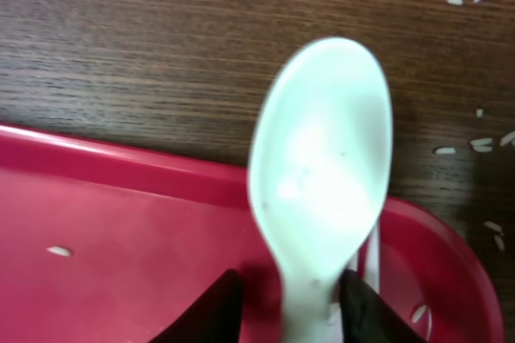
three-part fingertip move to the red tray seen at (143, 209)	4.7 centimeters left; 1.9 centimeters up; 1.2 centimeters forward
